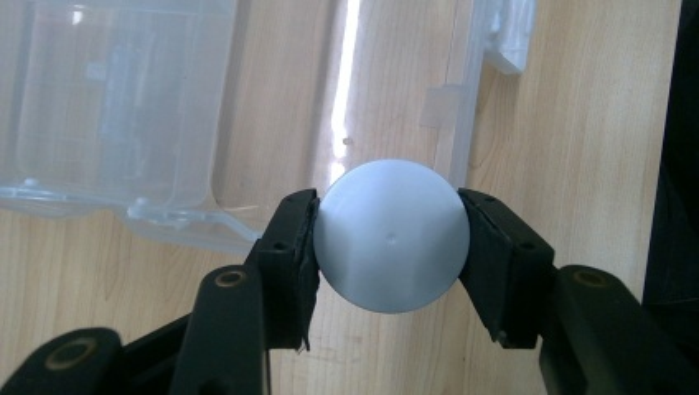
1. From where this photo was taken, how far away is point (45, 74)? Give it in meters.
It's roughly 0.315 m from the lens.
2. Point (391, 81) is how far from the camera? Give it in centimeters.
I'd estimate 27.3 cm.
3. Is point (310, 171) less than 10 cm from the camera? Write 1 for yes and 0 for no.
0
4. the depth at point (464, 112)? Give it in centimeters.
16.9 cm from the camera.
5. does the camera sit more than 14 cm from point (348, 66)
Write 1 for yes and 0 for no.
1
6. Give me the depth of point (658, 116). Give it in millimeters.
Looks like 250 mm.
